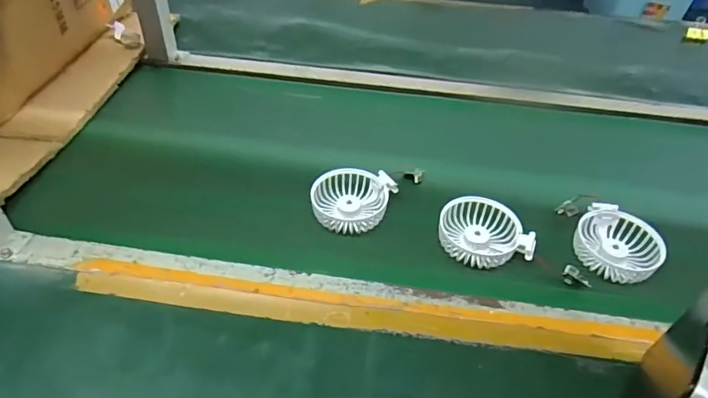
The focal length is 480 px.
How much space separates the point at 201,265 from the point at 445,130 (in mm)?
854

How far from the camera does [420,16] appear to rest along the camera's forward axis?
1.057 meters

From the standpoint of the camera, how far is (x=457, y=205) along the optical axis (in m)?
0.563

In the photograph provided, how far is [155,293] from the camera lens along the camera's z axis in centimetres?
48.1

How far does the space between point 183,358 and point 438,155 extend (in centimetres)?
92.6

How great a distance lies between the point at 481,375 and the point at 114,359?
33.7 cm

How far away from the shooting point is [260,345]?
1.494 ft

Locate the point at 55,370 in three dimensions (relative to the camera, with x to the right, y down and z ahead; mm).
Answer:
(-271, 156, 437)

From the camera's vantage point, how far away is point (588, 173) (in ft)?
3.524

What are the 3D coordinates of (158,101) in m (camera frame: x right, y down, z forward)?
(-0.328, -0.163, 0.805)

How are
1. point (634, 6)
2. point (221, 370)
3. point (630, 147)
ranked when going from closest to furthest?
point (221, 370) < point (630, 147) < point (634, 6)

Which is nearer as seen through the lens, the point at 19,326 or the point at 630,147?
the point at 19,326

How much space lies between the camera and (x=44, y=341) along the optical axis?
0.454 metres

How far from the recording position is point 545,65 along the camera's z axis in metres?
0.854

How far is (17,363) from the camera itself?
0.441 metres

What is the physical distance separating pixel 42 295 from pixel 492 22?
0.980m

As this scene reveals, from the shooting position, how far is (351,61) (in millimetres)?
862

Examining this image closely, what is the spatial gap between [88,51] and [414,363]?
728 millimetres

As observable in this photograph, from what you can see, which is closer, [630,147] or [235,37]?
[235,37]

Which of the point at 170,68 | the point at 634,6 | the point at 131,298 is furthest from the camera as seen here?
the point at 634,6

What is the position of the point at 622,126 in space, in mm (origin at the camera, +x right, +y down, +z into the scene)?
(569, -154, 1017)

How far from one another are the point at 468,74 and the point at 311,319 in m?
0.534

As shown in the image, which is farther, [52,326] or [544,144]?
[544,144]
